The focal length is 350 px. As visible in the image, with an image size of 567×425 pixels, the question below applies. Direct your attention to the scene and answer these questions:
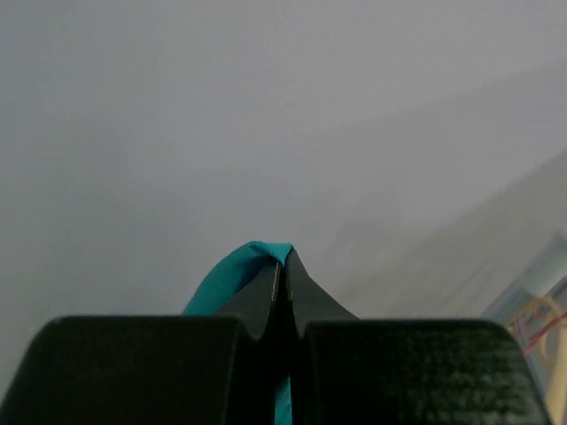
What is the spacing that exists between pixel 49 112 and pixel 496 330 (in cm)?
33.3

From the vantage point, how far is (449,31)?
1.177 ft

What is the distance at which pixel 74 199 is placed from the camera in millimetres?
319

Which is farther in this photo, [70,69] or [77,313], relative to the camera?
[77,313]

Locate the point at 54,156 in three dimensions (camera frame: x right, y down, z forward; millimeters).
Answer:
(-198, -50, 293)

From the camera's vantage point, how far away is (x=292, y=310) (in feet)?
0.27

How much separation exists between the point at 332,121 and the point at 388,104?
68 millimetres

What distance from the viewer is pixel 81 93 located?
274 mm

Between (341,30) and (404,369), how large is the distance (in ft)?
1.13

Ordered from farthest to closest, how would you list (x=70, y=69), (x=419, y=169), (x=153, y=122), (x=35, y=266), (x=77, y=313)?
(x=419, y=169), (x=77, y=313), (x=35, y=266), (x=153, y=122), (x=70, y=69)

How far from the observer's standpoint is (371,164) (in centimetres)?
41.6

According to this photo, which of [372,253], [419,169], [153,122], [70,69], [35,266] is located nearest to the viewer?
[70,69]

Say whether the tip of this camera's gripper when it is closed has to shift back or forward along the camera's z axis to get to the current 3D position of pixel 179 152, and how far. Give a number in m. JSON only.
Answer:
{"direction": "forward", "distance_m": 0.179}

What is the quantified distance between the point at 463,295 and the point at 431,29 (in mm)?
518

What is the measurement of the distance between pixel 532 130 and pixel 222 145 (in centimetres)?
43.8

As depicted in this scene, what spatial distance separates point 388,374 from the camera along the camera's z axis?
0.03 m

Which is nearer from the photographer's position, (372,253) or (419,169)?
(419,169)

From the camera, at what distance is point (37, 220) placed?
318 mm

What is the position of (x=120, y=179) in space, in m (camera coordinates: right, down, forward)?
(-0.156, -0.034, 0.322)

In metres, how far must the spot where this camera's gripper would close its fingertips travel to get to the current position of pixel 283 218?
0.27

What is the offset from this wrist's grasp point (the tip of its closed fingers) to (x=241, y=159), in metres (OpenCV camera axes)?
(-0.044, -0.074, 0.205)

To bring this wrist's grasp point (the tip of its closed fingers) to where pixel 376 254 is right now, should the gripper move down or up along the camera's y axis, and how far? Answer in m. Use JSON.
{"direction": "down", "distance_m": 0.041}

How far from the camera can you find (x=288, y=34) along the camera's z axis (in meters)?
0.30

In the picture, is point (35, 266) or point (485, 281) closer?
point (35, 266)

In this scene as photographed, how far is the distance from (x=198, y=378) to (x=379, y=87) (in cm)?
38.0

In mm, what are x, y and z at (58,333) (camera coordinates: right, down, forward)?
(-23, 12, 34)

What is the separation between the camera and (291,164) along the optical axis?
37.8 centimetres
